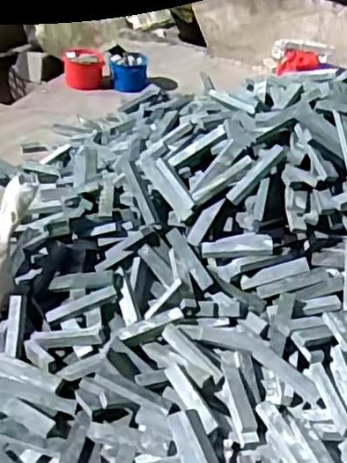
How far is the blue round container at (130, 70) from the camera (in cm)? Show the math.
Endpoints: (128, 52), (128, 93)
Actual size ≈ 6.5 cm
Apparent size = 93 - 52 = 41 px
Focal length ≈ 620 px
Distance from the camera = focal length * actual size / apparent size = 620 * 6.5 / 41 = 98.3 cm
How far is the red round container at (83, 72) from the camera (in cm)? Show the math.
Endpoints: (83, 48), (83, 90)
Actual size ≈ 6.5 cm
Apparent size = 90 - 48 = 42 px
Distance from the camera = focal length * actual size / apparent size = 620 * 6.5 / 42 = 96.0 cm
